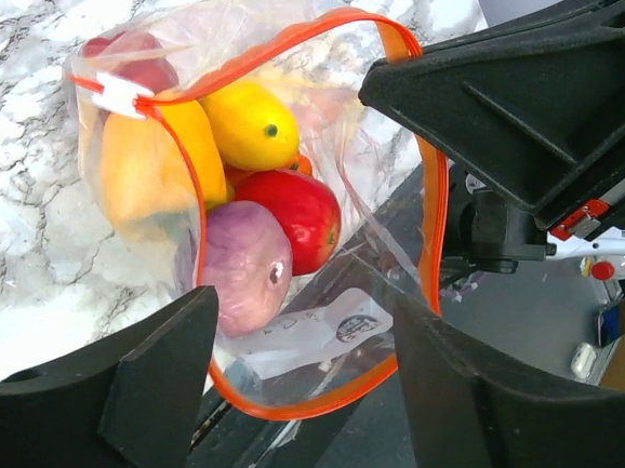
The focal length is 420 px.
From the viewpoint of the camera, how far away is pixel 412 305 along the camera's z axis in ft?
0.41

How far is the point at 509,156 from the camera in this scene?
0.16m

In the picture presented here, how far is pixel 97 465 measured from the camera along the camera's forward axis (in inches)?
2.80

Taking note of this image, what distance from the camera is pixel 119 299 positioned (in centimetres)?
33.7

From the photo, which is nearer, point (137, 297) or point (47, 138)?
point (47, 138)

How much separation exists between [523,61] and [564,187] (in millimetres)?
47

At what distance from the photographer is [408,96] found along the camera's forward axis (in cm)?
15.5

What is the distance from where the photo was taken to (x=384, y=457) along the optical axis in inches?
19.46

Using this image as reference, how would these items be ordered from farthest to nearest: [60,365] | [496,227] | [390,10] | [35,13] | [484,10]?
[484,10]
[390,10]
[496,227]
[35,13]
[60,365]

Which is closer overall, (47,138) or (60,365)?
(60,365)

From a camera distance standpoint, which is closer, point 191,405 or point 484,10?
point 191,405

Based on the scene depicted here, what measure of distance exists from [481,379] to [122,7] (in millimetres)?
377

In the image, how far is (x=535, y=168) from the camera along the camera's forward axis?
6.17 inches

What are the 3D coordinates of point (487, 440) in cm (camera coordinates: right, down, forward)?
(2.6, 3.1, 6.1)

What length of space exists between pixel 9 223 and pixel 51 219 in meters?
0.03

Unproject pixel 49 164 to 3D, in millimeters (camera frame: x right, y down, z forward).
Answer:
(-191, -50, 310)

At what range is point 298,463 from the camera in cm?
42.9

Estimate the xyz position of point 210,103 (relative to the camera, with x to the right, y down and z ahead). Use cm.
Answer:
(-6.2, -7.9, 26.1)

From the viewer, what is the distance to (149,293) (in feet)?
1.15

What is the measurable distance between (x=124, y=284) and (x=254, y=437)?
19.4cm

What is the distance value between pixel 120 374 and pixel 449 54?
0.450ft

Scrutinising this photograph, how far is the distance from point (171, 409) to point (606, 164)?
0.15m

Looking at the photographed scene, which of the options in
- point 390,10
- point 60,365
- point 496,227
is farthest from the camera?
point 390,10
